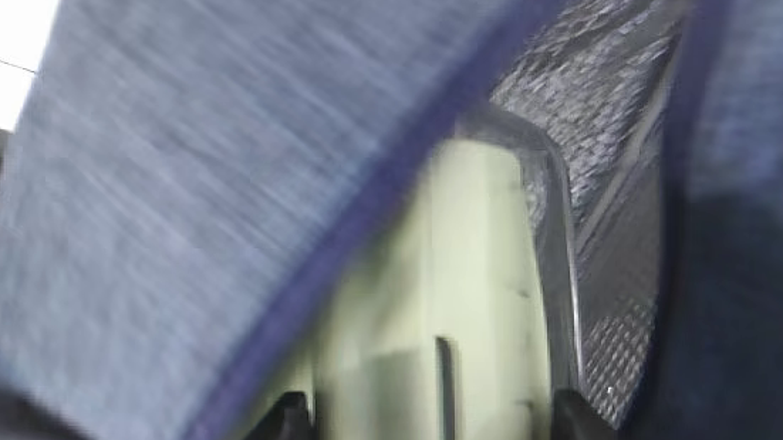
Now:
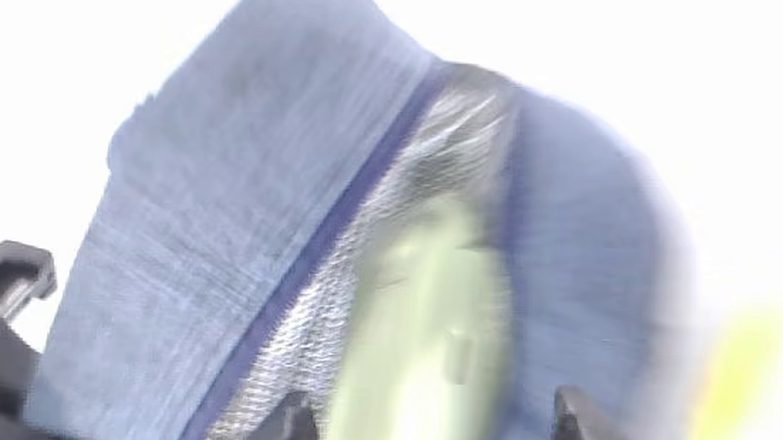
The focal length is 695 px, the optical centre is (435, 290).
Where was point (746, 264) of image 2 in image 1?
out of view
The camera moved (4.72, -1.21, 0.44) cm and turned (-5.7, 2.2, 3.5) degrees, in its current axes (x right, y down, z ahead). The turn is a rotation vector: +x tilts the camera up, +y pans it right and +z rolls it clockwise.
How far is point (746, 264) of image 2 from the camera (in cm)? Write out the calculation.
Same point in image 1: out of view, so can't triangulate
Depth by eye ≈ 18.7 cm
